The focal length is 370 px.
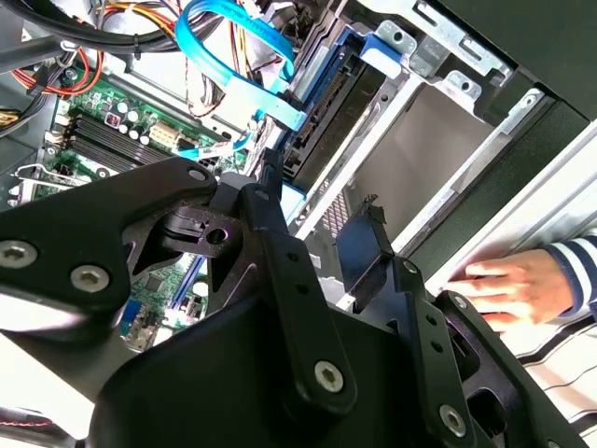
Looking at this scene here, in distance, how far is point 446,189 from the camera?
17.0 cm

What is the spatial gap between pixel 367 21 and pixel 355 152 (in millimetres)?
56

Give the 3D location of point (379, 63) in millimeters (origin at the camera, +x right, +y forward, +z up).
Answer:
(33, 145, 63)

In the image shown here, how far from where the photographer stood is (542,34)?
5.11 inches

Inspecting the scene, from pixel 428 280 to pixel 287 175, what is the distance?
0.092 m

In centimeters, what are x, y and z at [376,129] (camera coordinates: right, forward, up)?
(3.6, 16.9, 4.3)

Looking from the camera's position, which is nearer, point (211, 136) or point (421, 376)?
point (421, 376)

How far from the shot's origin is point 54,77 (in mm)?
269

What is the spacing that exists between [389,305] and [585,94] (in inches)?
4.65

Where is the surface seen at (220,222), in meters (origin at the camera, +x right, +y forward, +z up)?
(-0.021, 0.103, 0.000)

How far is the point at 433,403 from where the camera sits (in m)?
0.069

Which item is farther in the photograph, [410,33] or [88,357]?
[410,33]

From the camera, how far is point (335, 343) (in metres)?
0.071

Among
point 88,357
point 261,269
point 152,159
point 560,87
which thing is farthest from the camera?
point 152,159

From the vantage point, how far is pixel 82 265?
0.212 ft

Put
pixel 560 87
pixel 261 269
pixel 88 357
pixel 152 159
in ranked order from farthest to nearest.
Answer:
pixel 152 159
pixel 560 87
pixel 261 269
pixel 88 357

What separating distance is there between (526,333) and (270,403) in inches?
21.00

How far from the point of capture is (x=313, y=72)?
0.529 feet

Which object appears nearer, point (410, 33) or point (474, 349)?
point (474, 349)

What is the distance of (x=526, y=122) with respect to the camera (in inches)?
5.93

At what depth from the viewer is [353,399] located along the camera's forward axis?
62 millimetres

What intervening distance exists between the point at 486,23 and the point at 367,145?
0.065 m
